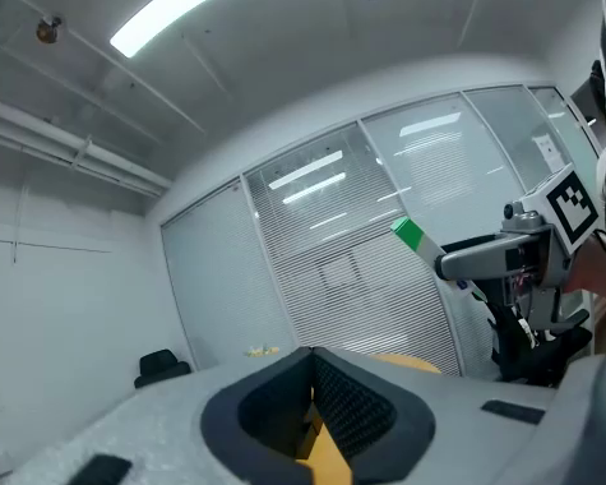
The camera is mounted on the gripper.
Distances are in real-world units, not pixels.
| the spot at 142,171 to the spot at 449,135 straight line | 9.0 ft |
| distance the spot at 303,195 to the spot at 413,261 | 3.2 ft |
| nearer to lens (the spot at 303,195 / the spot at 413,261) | The spot at 413,261 |
